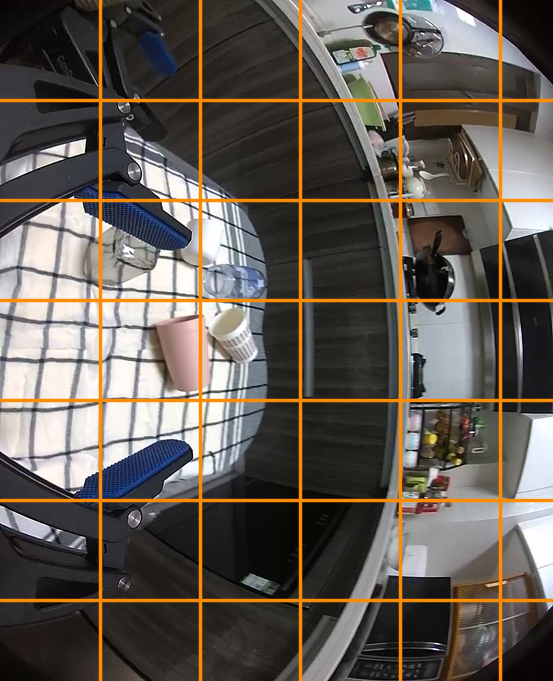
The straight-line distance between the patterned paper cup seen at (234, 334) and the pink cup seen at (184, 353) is 11.6 centimeters.
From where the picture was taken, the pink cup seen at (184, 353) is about 35.8 centimeters away.
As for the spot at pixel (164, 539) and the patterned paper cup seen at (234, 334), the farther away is the spot at pixel (164, 539).
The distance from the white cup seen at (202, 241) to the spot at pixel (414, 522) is 118.7 centimeters.
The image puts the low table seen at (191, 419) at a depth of 43.1 centimeters.
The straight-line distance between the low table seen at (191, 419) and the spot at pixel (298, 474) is 78.3 centimeters.
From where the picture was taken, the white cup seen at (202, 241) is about 39.0 centimeters away.
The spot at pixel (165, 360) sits 37.4 centimeters from the camera.
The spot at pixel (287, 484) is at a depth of 104.1 centimeters.
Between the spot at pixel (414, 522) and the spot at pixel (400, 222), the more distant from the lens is the spot at pixel (400, 222).
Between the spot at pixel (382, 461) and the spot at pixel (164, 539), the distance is 80.7 centimeters.
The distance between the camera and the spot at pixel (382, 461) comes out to 84.9 centimeters.
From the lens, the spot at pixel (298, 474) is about 102.1 centimeters away.
